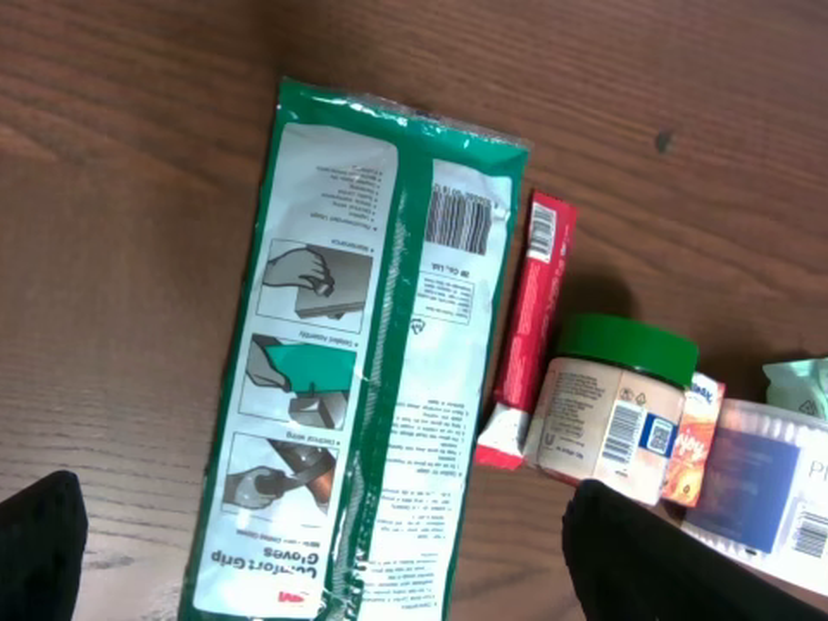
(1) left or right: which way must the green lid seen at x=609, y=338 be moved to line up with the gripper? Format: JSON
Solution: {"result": "left"}
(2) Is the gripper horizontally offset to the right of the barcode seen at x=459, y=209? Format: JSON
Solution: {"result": false}
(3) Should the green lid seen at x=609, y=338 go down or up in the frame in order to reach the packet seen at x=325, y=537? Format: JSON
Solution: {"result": "down"}
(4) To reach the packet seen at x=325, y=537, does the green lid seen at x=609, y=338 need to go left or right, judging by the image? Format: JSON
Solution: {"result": "left"}
